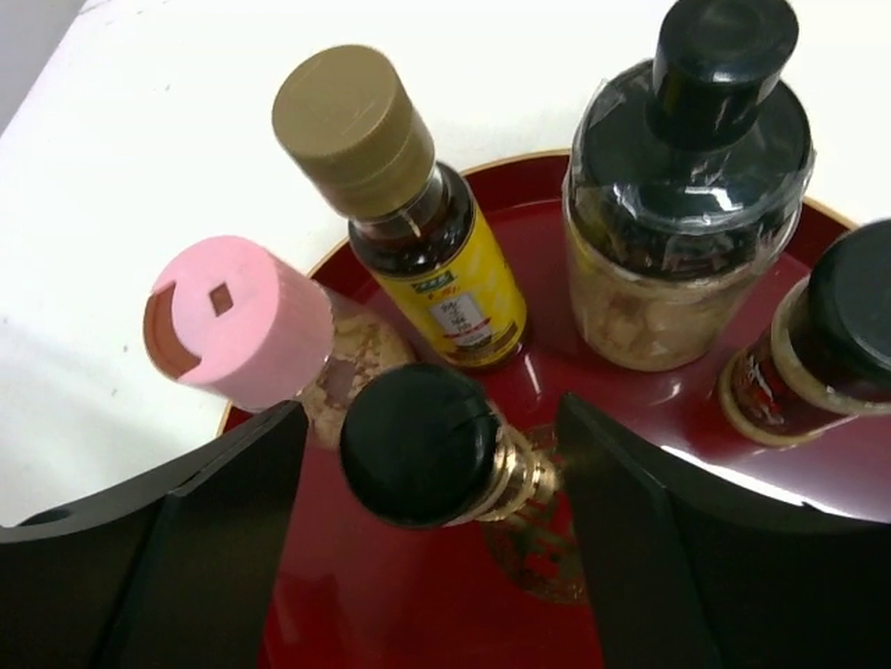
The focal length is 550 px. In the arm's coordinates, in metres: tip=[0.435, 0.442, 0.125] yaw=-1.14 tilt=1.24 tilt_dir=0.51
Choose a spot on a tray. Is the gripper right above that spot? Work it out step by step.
Tray: at (369, 595)
Spot straight below the gripper: (429, 410)
Offset right in the image ≈ -0.055 m
Offset up in the image ≈ -0.054 m
Image right, in the arm's axes = (cos(yaw), sin(yaw)) = (cos(-1.14), sin(-1.14)) = (0.418, -0.909)
Image up, in the arm's axes = (-sin(yaw), cos(yaw)) = (0.909, 0.418)
Move = offset right * image right + offset up * image up = -0.055 * (0.418, -0.909) + (-0.054) * (0.909, 0.418) = (-0.072, 0.027) m
New position = tip + move = (0.435, 0.442) + (-0.072, 0.027) = (0.363, 0.469) m
Distance to move = sqrt((-0.072)^2 + 0.027^2) = 0.077 m
Lined up (within 0.02 m)? 0.077 >= 0.02, so no
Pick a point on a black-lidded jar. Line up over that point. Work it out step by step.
Black-lidded jar: at (815, 372)
Spot straight below the gripper: (429, 410)
Offset right in the image ≈ 0.096 m
Offset up in the image ≈ 0.003 m
Image right, in the arm's axes = (cos(yaw), sin(yaw)) = (cos(-1.14), sin(-1.14)) = (0.418, -0.909)
Image up, in the arm's axes = (-sin(yaw), cos(yaw)) = (0.909, 0.418)
Move = offset right * image right + offset up * image up = 0.096 * (0.418, -0.909) + 0.003 * (0.909, 0.418) = (0.043, -0.086) m
New position = tip + move = (0.435, 0.442) + (0.043, -0.086) = (0.478, 0.356) m
Distance to move = sqrt(0.043^2 + (-0.086)^2) = 0.096 m
Lined up before the move (within 0.02 m)? 0.096 >= 0.02, so no
